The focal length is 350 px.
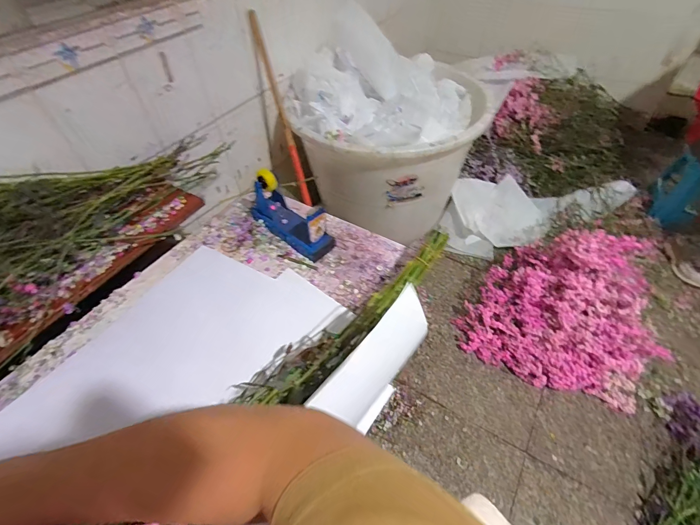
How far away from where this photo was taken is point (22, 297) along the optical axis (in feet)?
2.014

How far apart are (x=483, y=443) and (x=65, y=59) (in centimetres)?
145.0

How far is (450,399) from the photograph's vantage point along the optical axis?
1123 millimetres

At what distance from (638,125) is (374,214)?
1966 millimetres

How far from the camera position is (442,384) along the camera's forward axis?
3.792 ft

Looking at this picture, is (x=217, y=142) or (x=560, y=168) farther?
(x=560, y=168)

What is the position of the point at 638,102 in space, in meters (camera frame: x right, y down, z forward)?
(1.709, -0.946, 2.062)

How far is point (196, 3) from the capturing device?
97.1 centimetres

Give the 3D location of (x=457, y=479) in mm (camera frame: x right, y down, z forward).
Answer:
(305, 613, 985)

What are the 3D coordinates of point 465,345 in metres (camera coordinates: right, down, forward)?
(0.404, 0.290, 1.215)

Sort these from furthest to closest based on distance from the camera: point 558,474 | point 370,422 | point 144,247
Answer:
point 558,474, point 144,247, point 370,422

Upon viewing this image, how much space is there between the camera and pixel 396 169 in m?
1.093

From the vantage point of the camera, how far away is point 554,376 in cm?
111.0

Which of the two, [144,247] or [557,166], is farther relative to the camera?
[557,166]

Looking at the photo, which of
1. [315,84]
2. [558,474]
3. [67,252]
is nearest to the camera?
[67,252]

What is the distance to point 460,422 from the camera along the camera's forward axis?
1077 millimetres

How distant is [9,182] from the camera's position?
0.671m

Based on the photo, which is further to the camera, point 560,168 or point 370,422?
point 560,168

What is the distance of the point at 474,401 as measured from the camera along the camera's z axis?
3.660ft

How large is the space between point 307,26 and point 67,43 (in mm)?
851

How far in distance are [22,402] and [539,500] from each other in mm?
1168

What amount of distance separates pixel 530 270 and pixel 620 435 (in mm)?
547

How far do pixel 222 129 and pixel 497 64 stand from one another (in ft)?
5.049
